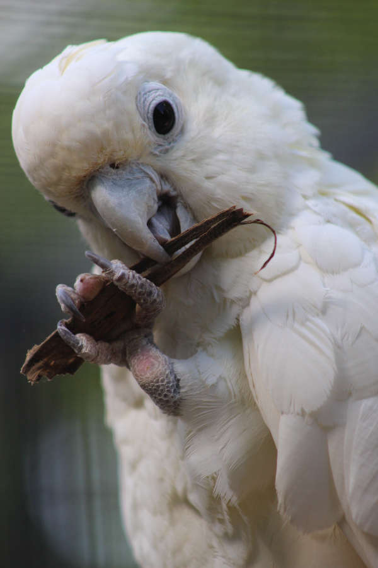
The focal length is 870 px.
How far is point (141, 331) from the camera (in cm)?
26.3
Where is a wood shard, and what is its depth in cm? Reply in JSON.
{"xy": [119, 301], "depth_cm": 25.3}
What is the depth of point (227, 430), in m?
0.263
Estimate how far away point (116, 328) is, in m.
0.262
